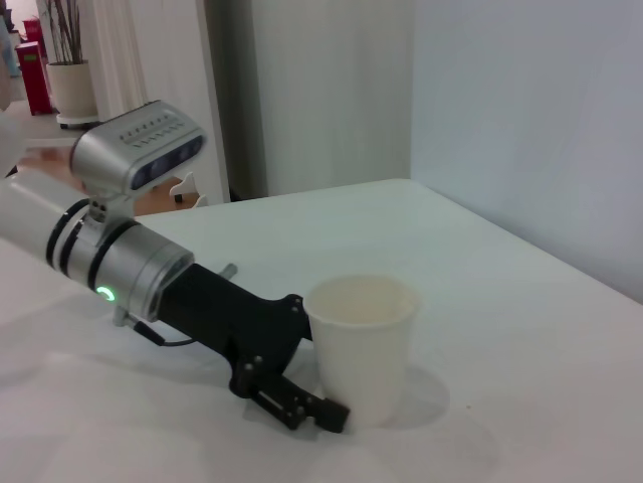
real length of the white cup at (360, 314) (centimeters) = 9.7
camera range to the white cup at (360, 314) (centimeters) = 40.6
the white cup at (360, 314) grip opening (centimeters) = 5.9
